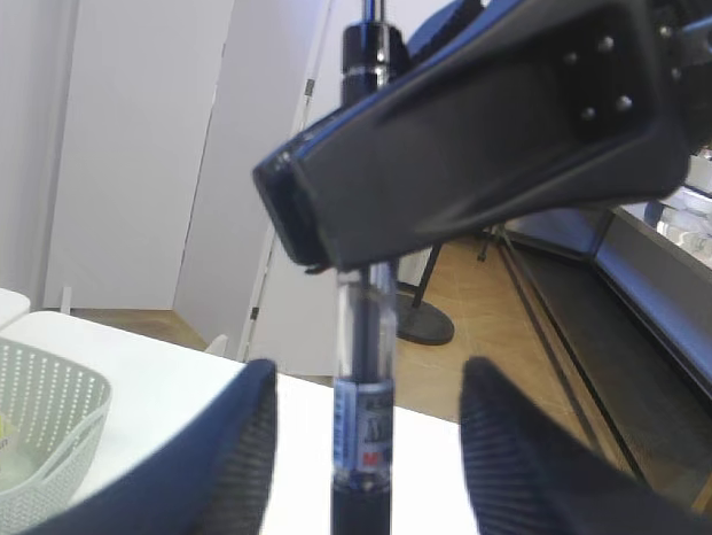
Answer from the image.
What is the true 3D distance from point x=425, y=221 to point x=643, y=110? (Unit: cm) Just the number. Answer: 4
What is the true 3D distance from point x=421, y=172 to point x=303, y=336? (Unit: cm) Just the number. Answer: 172
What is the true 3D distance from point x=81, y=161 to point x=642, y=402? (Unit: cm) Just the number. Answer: 244
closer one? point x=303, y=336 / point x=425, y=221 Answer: point x=425, y=221
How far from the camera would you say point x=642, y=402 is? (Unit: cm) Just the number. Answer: 255
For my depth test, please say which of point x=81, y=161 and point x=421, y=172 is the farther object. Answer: point x=81, y=161
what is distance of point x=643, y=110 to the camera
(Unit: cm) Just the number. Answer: 10
